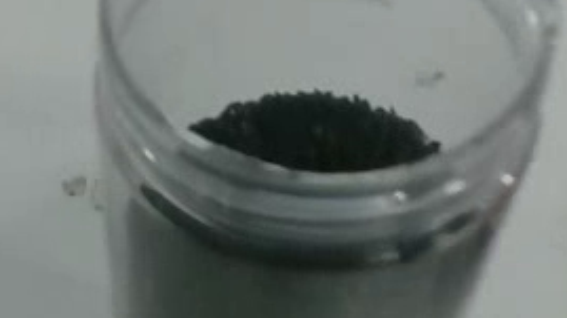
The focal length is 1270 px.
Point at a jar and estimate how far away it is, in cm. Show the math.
Location: (289, 300)
Opposite edges: (107, 187), (481, 258)
Span in the image = sqrt((481 - 107)^2 + (258 - 187)^2) = 381 px
Real span: about 5.7 cm
Depth = focal length * real span / span in the image = 1270 * 5.7 / 381 = 19.0 cm
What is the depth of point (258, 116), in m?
0.206
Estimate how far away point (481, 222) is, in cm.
18.1
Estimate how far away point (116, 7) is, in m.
0.182
